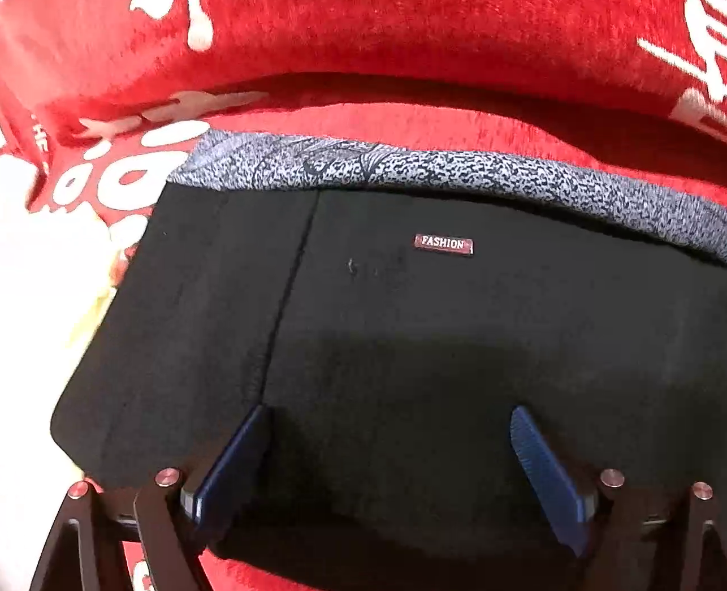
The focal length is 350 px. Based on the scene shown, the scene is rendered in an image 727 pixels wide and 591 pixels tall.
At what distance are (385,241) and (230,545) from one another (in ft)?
0.455

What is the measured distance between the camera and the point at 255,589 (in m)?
0.101

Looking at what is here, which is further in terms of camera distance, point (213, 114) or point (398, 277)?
point (213, 114)

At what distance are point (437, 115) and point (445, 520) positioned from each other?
19.3 cm

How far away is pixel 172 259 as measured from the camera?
0.164 meters

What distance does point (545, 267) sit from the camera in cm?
12.2

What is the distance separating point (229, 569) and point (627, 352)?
0.183m

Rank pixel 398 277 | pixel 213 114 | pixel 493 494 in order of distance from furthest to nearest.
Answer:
1. pixel 213 114
2. pixel 398 277
3. pixel 493 494

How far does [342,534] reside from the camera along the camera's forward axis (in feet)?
0.328

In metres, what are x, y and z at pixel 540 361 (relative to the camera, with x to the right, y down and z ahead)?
(0.062, 0.023, 0.110)

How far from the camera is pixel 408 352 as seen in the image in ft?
0.399

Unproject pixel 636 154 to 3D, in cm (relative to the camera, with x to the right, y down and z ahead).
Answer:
(15.4, -8.4, 14.3)

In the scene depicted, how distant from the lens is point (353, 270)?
13.9 centimetres

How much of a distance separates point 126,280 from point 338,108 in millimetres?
162

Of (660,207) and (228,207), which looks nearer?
(660,207)

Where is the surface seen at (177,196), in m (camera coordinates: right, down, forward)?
(-0.114, -0.061, 0.186)

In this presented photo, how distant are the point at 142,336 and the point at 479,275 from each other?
6.18 inches

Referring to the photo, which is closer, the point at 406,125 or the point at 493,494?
the point at 493,494

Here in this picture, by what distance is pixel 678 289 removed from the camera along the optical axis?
10.4cm

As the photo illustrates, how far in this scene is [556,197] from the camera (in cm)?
12.0

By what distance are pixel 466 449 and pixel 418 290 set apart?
60 millimetres

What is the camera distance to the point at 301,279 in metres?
0.141

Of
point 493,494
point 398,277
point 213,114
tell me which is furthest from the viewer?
point 213,114
